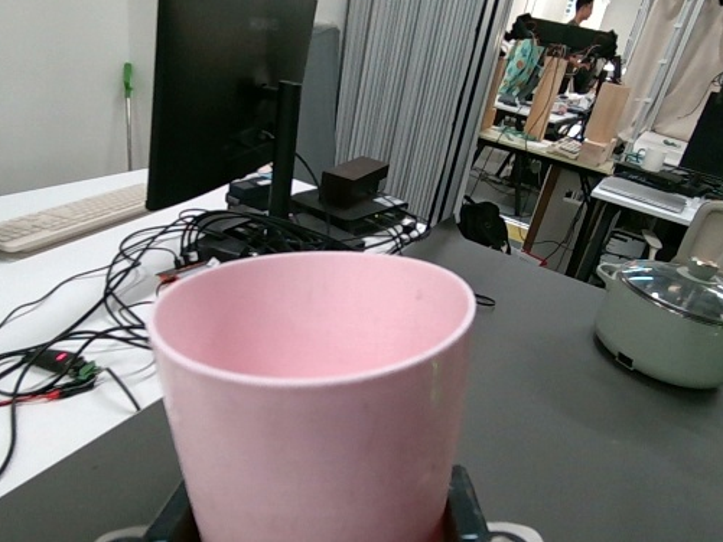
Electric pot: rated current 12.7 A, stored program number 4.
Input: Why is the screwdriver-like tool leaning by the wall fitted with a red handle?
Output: Its handle is actually green, not red.
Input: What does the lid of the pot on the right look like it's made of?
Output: Mostly clear glass
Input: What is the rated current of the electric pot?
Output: The electric pot's rated current is 12.7 A.
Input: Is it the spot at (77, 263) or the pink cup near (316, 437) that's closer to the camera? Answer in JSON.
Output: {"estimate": "pink cup near (316, 437)"}
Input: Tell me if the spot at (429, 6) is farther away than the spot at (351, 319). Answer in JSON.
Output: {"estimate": true}
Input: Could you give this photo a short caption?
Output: Pink cup held up in a cluttered workspace
